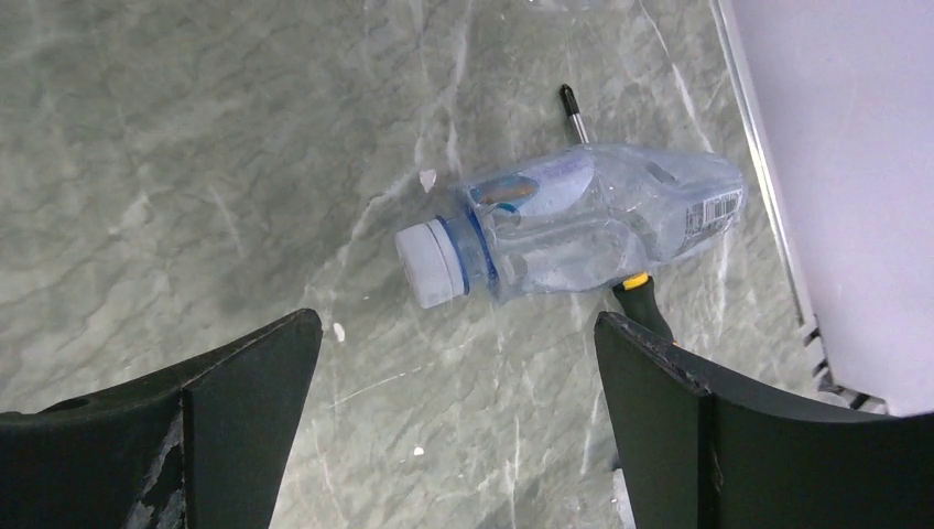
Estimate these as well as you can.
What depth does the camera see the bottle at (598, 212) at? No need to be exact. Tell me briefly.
The bottle at (598, 212) lies at roughly 8 inches from the camera.

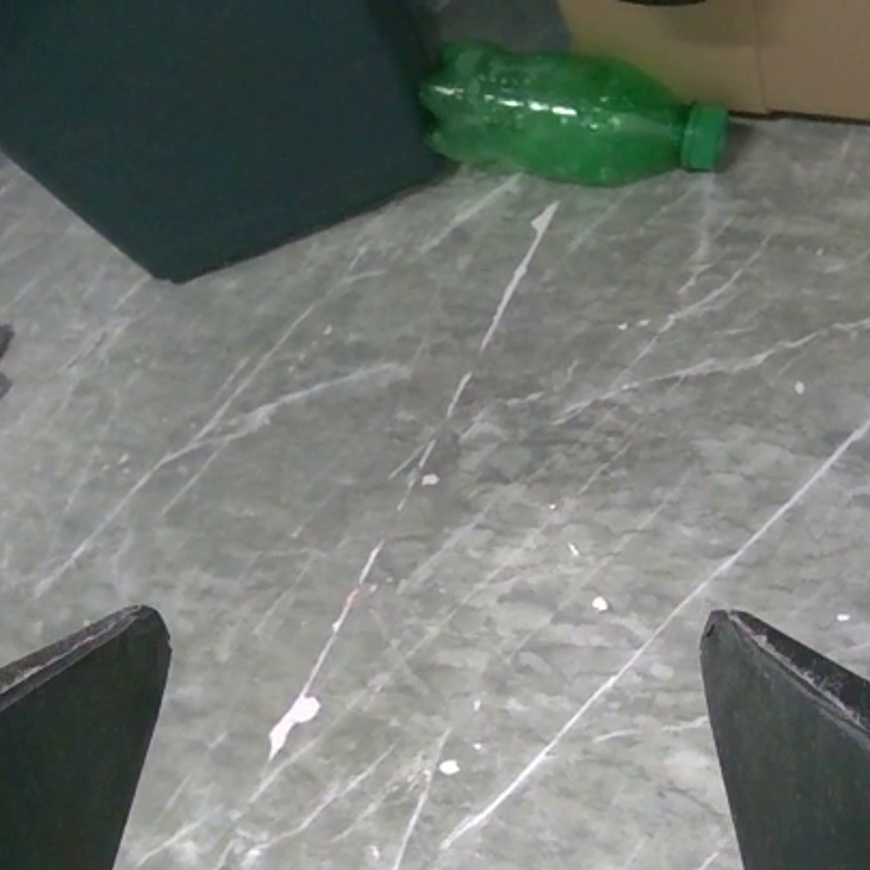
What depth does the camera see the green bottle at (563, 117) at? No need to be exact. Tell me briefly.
The green bottle at (563, 117) lies at roughly 19 inches from the camera.

